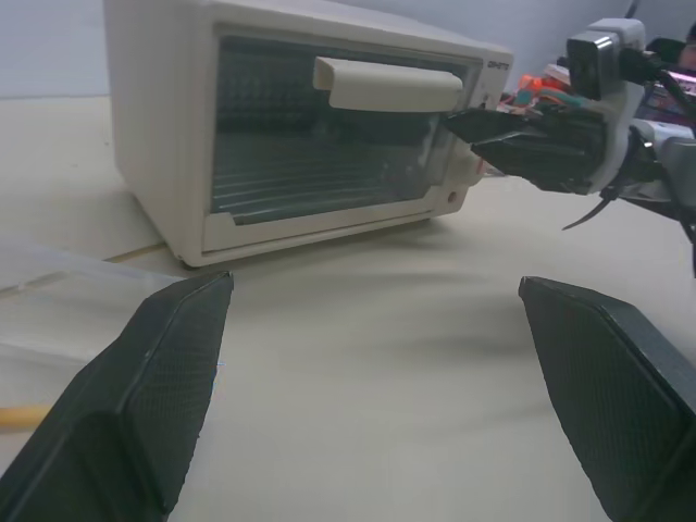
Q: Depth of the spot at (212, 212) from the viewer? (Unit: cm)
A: 27.8 centimetres.
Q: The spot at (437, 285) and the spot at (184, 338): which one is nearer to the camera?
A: The spot at (184, 338).
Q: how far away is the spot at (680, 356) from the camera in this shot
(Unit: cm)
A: 6.4 centimetres.
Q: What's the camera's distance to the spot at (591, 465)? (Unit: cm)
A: 7.3 centimetres.
